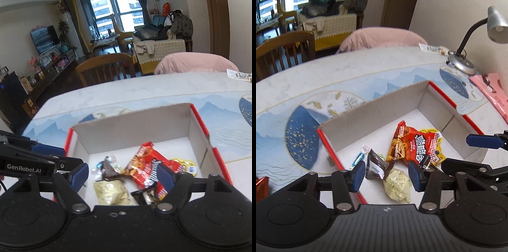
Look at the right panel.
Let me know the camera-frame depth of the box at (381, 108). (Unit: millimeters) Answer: 299
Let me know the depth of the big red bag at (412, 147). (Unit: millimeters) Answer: 303
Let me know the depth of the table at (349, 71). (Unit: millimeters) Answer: 475
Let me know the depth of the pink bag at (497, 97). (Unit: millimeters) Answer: 551
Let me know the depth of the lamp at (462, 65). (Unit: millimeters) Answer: 620
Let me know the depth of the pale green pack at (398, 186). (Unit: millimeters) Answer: 236
